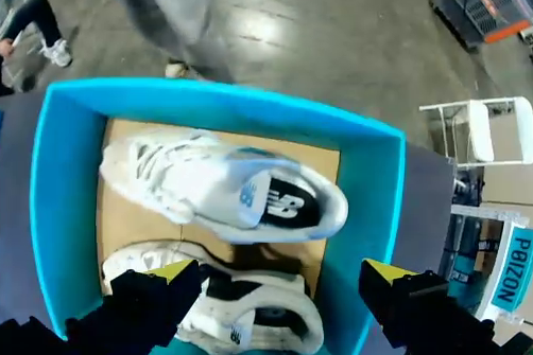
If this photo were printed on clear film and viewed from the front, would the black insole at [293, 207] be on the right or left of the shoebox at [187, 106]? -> Right.
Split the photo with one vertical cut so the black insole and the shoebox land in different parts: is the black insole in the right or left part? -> Right.
